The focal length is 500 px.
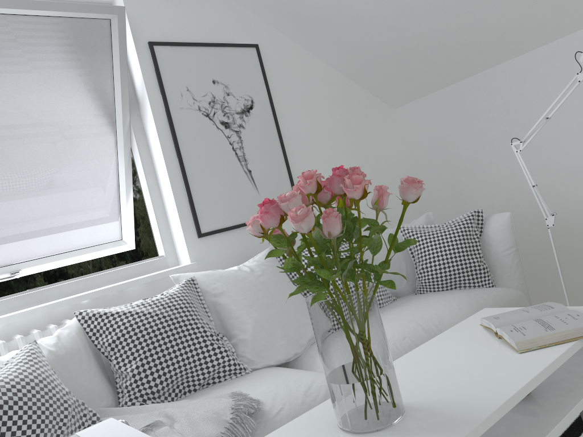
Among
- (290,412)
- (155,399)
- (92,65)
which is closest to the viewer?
(290,412)

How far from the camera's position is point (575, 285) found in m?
3.06

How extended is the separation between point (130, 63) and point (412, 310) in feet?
6.36

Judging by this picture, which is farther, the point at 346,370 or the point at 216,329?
the point at 216,329

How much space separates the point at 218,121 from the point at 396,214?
1518 millimetres

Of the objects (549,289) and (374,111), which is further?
(374,111)

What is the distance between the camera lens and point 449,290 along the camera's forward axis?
2.62 metres

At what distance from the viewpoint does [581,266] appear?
3016mm

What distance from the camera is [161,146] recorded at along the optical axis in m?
2.63

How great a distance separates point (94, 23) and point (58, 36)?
0.60ft

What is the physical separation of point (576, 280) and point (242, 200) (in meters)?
2.06

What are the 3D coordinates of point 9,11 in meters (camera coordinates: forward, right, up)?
(2.19, -1.22, 0.90)

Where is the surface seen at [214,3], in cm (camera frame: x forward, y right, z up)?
(298, -45, 127)

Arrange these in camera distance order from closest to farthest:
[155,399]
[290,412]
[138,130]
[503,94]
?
1. [290,412]
2. [155,399]
3. [138,130]
4. [503,94]

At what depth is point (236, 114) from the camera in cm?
294

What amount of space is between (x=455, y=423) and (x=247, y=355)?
3.79ft

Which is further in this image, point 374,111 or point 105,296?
point 374,111

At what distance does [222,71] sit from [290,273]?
1.27m

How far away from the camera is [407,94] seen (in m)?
3.63

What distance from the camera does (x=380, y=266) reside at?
3.69 feet

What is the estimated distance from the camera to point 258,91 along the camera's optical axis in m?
3.06

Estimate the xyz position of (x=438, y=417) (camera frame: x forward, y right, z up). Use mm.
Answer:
(1100, 321, -435)

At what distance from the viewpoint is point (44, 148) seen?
8.19 feet
